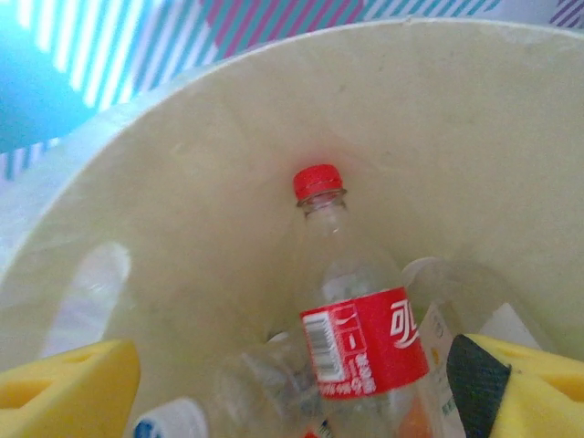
- Less than 400 mm between the lens and the surface at (90, 31)? (Y/N)
- Y
- Which sits in front relative to the camera, the surface at (410, 164) or the red-capped cola bottle located at (360, 315)?
- The red-capped cola bottle located at (360, 315)
- Give me the range from the camera to the surface at (318, 70).
- 166 mm
- I want to know how far the surface at (14, 371) is from the camera.
- 71 mm
